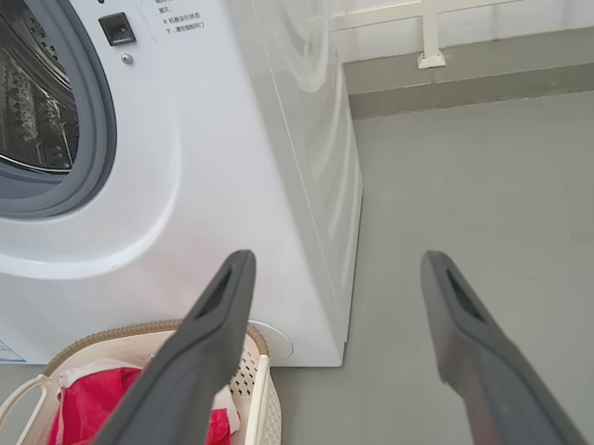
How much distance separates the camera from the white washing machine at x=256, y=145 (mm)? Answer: about 320 millimeters
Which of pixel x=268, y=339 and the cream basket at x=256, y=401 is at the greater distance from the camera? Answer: pixel x=268, y=339
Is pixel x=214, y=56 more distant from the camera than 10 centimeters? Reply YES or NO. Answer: YES
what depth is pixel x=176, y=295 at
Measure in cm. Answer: about 47 centimeters
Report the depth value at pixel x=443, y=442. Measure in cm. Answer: about 44 centimeters
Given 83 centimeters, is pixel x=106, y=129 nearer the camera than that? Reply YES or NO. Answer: YES
